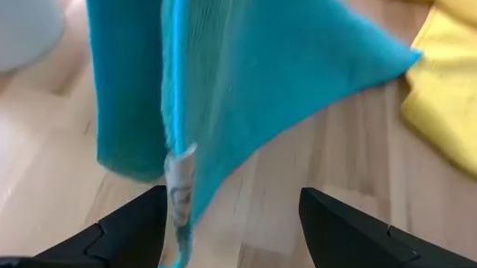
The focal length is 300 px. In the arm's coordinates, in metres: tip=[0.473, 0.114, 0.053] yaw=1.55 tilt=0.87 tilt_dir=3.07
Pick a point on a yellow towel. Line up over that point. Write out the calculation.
Yellow towel: pixel (452, 109)
Going straight down, the gripper lands at: (223, 243)
Gap right in the picture ~ 0.171 m
Gap up in the picture ~ 0.098 m
Picture right, in the arm's axes = (cos(yaw), sin(yaw)) = (cos(1.55), sin(1.55)) = (0.021, 1.000)
Picture up, in the arm's axes = (-sin(yaw), cos(yaw)) = (-1.000, 0.021)
Move = gap right * picture right + gap up * picture up = 0.171 * (0.021, 1.000) + 0.098 * (-1.000, 0.021) = (-0.094, 0.173) m
Goal = tip + move = (0.473, 0.114) + (-0.094, 0.173) = (0.379, 0.287) m
Length of the move = sqrt((-0.094)**2 + 0.173**2) = 0.197 m
Lined up already (within 0.02 m)? 0.197 >= 0.02, so no
